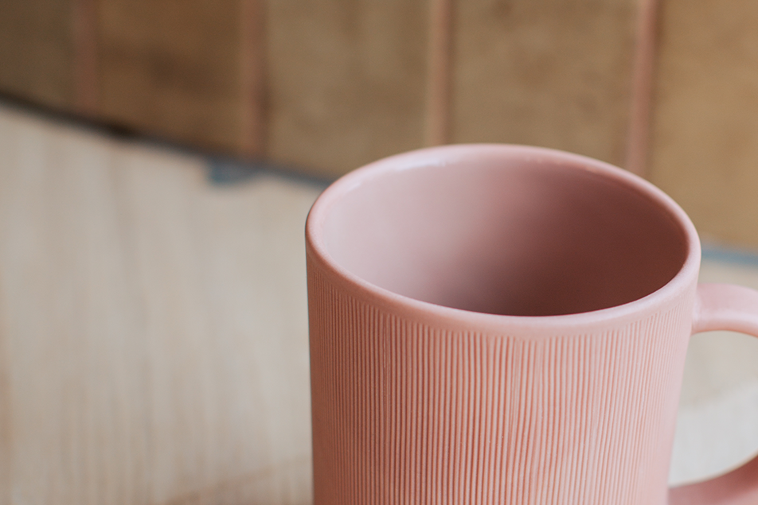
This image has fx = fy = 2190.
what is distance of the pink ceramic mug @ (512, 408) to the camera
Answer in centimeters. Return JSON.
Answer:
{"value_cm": 45}
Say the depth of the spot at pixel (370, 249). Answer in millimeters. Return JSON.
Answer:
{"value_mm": 499}
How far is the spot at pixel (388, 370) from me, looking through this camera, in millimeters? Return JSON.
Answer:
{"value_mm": 452}
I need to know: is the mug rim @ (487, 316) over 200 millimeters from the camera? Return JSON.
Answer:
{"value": true}
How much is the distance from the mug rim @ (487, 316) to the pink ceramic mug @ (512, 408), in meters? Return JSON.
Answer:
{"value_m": 0.02}
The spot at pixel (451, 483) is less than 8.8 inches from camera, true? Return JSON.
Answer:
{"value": false}
